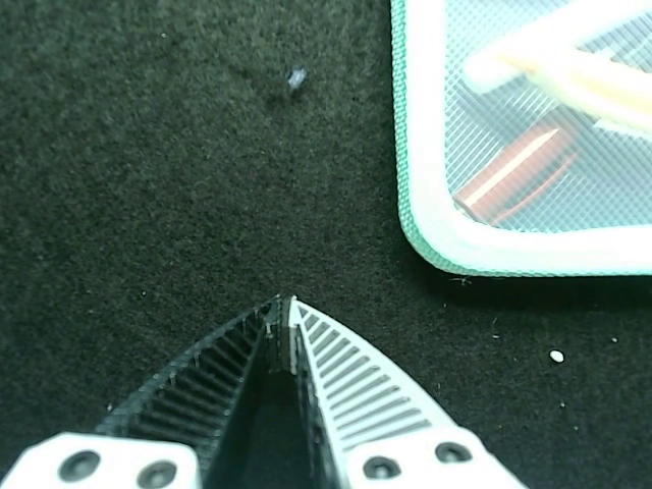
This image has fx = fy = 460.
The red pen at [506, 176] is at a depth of 0.141 metres.
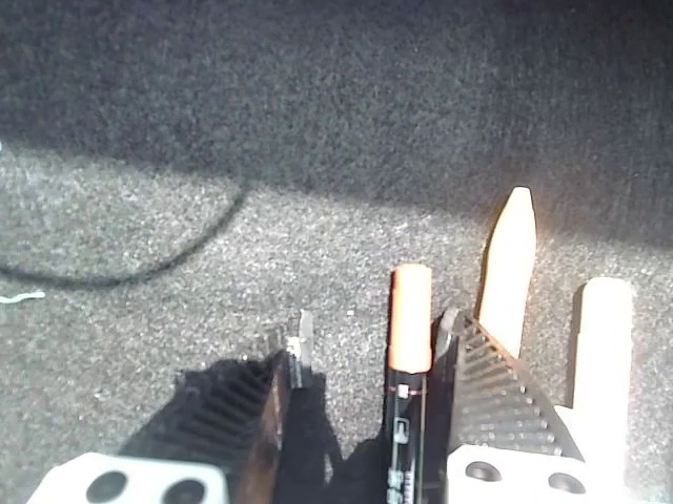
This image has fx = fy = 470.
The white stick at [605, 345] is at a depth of 0.128 metres.
